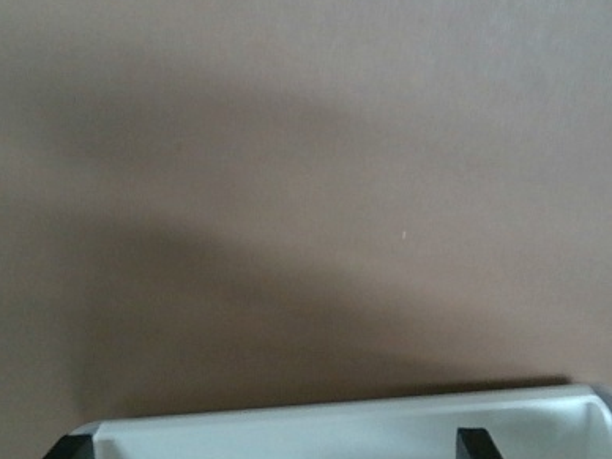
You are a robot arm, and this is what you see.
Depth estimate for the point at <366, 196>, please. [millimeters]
290 mm
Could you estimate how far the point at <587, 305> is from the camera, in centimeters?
30.7 cm
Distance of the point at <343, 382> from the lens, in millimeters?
320 mm
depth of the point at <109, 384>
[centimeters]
32.0 cm
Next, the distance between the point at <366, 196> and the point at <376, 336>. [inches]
2.9 in
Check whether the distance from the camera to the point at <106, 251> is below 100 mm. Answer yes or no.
no
